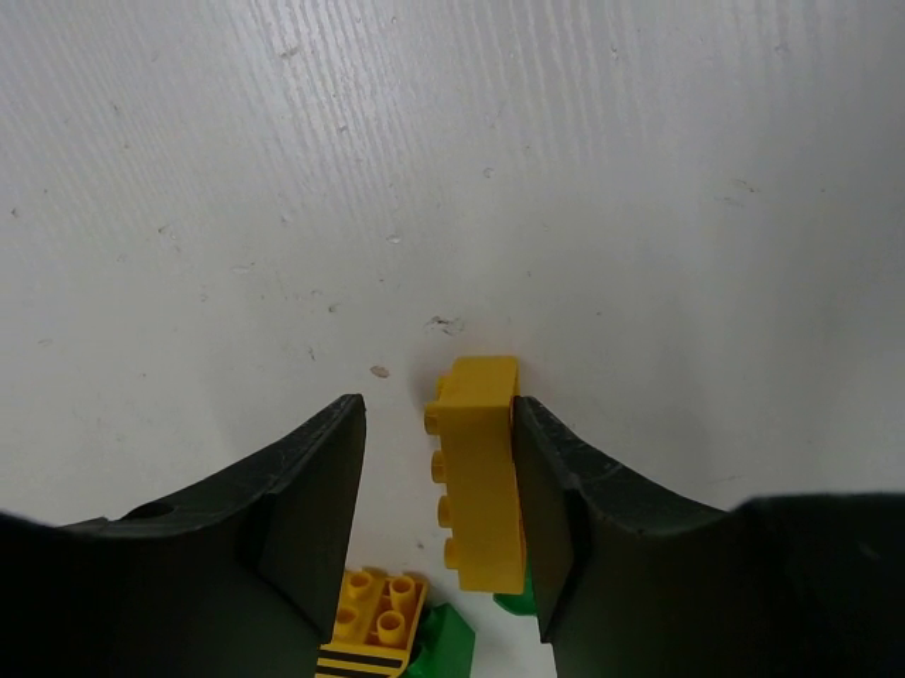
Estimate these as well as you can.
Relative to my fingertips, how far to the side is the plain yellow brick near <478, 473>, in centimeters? About 1.2cm right, I think.
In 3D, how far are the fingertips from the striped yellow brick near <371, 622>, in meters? Approximately 0.091m.
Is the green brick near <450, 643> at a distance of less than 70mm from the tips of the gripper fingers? No.
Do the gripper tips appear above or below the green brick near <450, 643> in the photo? The gripper tips appear above the green brick near <450, 643> in the photo.
